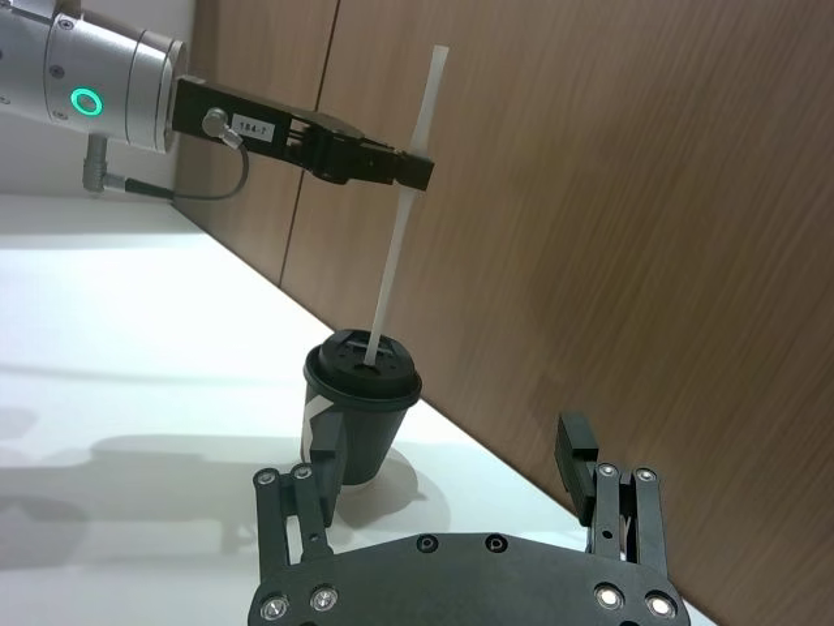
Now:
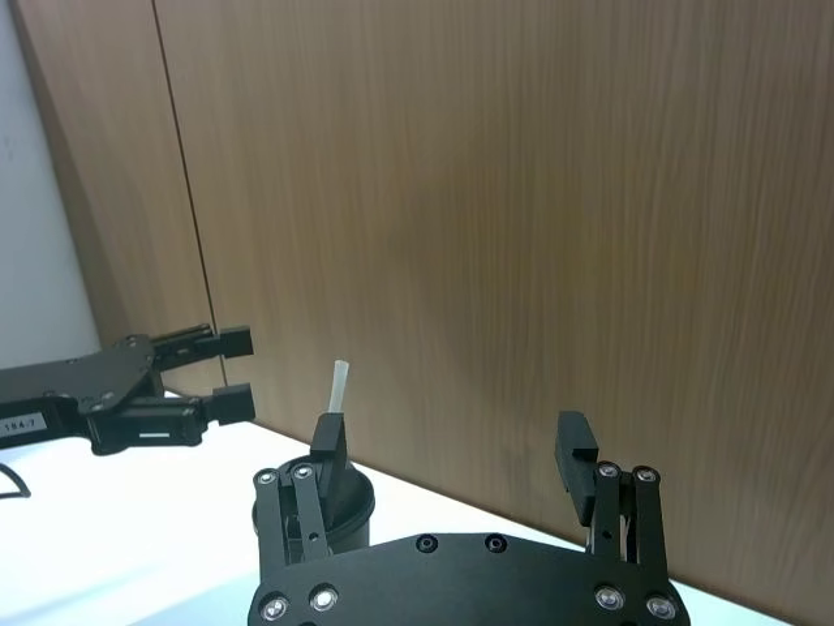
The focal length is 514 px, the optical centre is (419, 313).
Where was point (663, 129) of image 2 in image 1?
out of view
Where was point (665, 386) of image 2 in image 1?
[738, 394]
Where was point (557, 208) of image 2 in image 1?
[703, 187]
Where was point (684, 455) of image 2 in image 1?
[728, 466]
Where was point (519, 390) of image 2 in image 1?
[584, 354]
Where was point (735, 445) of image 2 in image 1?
[787, 472]
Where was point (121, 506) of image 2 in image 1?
[163, 329]
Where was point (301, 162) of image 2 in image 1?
[453, 67]
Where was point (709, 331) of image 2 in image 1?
[810, 354]
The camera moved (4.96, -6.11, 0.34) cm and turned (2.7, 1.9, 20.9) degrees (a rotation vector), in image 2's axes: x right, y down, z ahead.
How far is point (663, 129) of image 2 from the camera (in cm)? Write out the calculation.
Same point in image 1: out of view, so can't triangulate
Estimated depth ≈ 31.8 cm
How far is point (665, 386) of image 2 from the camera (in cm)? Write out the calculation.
Same point in image 1: (738, 394)
Lens distortion: small
With the camera's turn undone = (738, 394) rotated by (-2.7, -1.9, -20.9) degrees = (728, 302)
Disparity in y = 302 − 386 = -84 px
Pixels from centre = 302 − 313 = -11 px
Depth = (focal length × move down − pixels from centre × move ahead) / disparity = (514 × (-6.11) − (-11) × 0.34) / (-84) = (-3140.54 − (-3.74)) / (-84) = -3136.8 / (-84) = 37.3 cm
